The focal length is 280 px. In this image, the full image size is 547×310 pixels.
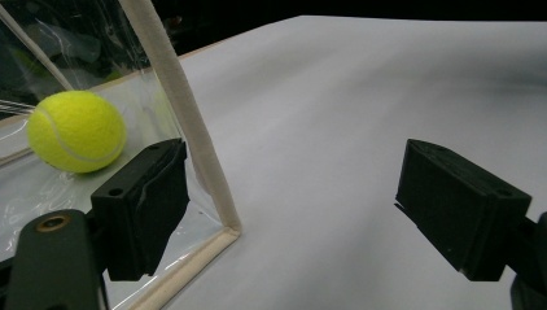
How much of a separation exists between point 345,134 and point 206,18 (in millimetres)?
1434

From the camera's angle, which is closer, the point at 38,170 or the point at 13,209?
the point at 13,209

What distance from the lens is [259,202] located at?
0.192m

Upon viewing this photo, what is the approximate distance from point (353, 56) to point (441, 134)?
22.4 centimetres

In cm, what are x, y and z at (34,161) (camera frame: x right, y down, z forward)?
(-22.8, 0.6, 26.6)

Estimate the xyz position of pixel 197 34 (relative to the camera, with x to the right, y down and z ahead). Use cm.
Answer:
(-39.3, -62.5, 145.3)

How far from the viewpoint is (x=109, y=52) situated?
0.221 meters

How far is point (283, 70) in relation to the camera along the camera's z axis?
0.397m

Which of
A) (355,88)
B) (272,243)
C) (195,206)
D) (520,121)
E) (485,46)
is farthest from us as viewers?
(485,46)

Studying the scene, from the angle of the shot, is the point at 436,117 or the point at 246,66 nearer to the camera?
the point at 436,117

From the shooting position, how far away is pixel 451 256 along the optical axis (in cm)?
7.5

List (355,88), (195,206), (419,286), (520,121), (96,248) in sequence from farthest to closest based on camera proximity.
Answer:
(355,88), (520,121), (195,206), (419,286), (96,248)

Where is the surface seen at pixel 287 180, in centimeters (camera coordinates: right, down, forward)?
(1.0, 1.9, 20.7)

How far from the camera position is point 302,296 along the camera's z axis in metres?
0.137

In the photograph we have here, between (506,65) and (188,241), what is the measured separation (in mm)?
405

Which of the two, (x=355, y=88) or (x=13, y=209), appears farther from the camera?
(x=355, y=88)

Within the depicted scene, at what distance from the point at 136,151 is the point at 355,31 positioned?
45.6 cm

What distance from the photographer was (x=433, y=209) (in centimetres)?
8.1

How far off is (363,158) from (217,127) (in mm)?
145

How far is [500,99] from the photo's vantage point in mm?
272

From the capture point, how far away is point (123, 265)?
0.073 meters

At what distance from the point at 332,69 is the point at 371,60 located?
0.209 ft

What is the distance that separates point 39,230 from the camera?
65 millimetres
